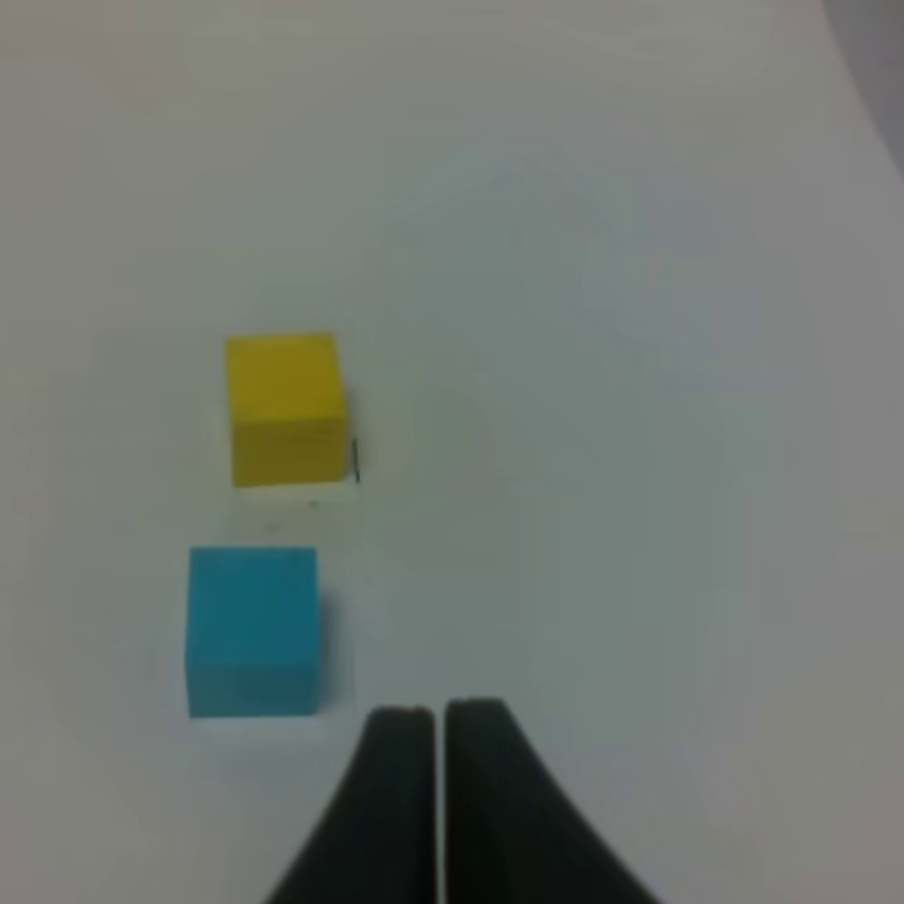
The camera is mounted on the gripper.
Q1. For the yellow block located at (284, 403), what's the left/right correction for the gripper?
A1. left: 0.037m

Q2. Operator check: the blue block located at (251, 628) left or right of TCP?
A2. left

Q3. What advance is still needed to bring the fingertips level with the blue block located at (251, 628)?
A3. 0.207m

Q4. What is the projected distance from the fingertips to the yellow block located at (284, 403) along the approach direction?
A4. 0.281m

